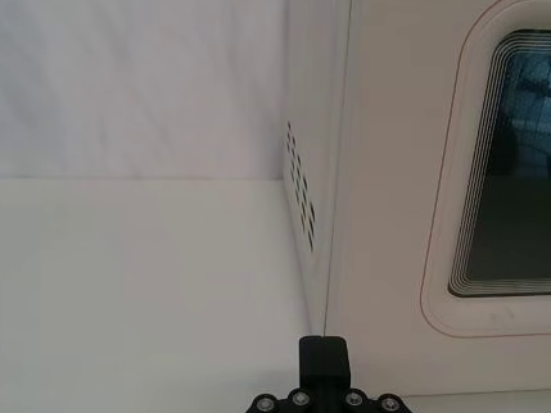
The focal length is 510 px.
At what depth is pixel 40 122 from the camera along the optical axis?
510 millimetres

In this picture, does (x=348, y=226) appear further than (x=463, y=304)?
No

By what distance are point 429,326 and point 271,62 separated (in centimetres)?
32.5

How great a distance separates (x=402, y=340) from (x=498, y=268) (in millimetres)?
57

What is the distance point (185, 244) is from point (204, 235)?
0.068 feet

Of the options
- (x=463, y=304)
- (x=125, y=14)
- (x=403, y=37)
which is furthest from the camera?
(x=125, y=14)

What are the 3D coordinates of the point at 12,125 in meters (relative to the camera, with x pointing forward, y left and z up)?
(0.510, 0.262, 0.082)

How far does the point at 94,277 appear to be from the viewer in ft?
1.274

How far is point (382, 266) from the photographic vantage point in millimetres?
226

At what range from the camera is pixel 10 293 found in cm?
36.8

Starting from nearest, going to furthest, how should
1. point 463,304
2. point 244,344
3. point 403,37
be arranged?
point 403,37
point 463,304
point 244,344

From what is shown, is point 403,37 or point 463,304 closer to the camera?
point 403,37

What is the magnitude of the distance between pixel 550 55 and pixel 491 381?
0.169 m

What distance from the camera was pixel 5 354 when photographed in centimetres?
31.7

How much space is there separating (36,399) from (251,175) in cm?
31.3

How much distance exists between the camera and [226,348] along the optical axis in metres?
0.330

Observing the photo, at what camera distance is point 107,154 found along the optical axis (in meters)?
0.531

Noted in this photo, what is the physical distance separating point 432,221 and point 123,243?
28.9 cm

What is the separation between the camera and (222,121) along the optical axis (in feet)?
1.701

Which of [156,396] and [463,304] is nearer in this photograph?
[463,304]

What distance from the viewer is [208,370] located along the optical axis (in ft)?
1.030

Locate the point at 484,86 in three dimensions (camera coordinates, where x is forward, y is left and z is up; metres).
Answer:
(0.189, -0.080, 0.046)

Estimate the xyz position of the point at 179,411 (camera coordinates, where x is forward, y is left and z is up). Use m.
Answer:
(0.288, 0.052, -0.112)
